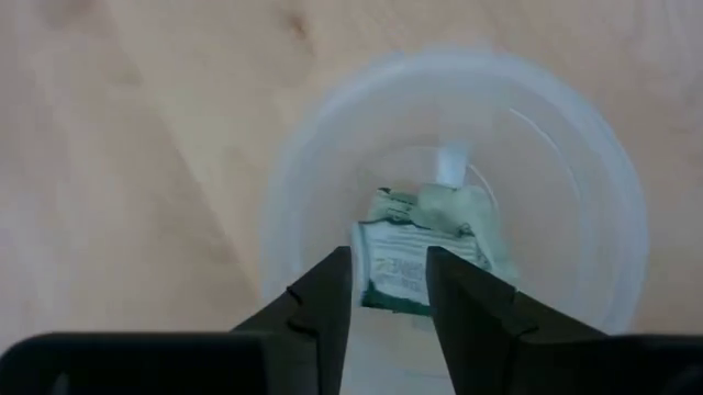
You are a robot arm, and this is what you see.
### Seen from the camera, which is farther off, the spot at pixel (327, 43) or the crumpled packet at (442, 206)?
It would be the spot at pixel (327, 43).

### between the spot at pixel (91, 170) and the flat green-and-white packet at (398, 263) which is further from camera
The spot at pixel (91, 170) is further away.

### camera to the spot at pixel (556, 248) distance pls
169 mm from the camera.

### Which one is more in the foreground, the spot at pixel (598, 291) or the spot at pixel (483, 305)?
The spot at pixel (483, 305) is closer to the camera.

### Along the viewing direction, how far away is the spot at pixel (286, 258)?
Close to 166 mm.

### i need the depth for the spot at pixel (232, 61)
159 mm or so.

